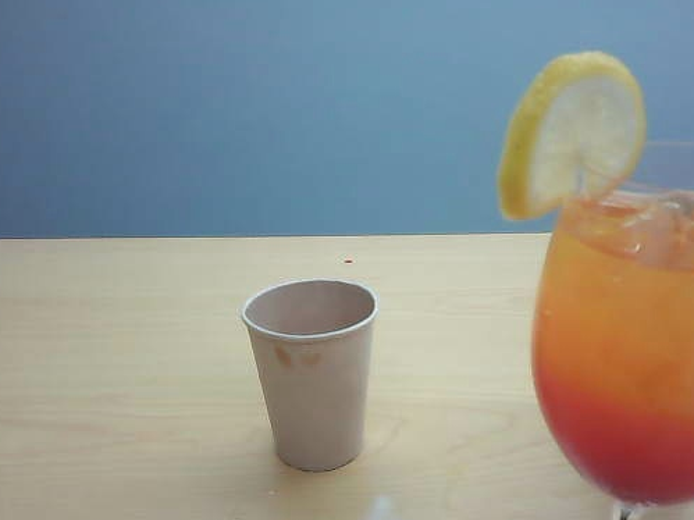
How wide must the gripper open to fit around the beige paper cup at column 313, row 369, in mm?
61
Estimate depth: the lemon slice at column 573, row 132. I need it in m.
0.169
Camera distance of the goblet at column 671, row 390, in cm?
15.6
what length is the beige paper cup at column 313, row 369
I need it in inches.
4.3
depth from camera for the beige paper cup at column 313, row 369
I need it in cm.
32.4
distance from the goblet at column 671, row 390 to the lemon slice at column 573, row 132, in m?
0.071
